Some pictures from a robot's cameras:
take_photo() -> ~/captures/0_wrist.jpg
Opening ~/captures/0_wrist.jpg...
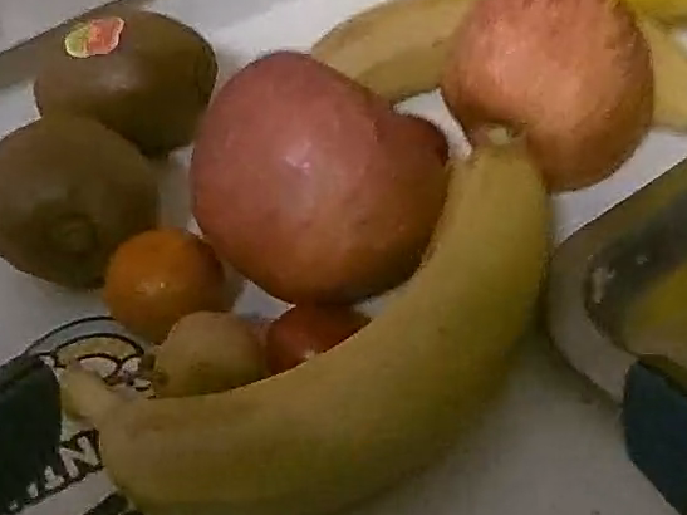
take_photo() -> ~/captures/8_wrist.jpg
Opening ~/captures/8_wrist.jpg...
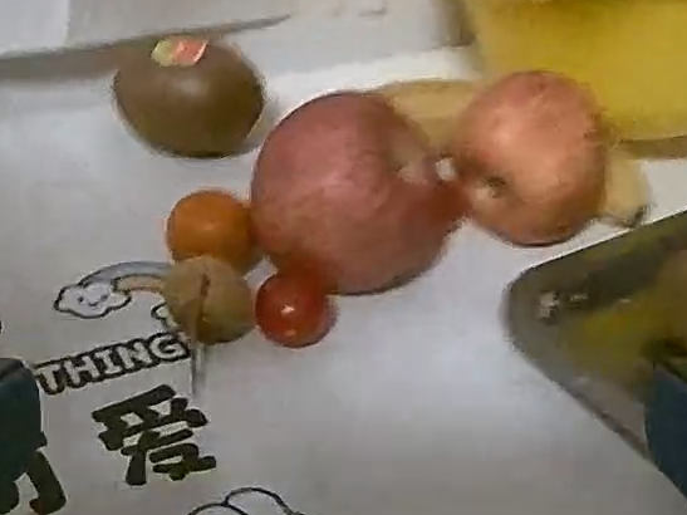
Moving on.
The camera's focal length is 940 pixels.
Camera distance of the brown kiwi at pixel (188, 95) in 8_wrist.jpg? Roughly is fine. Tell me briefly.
39 centimetres.
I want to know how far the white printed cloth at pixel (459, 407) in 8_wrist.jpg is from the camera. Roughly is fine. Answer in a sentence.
I'd say 29 centimetres.
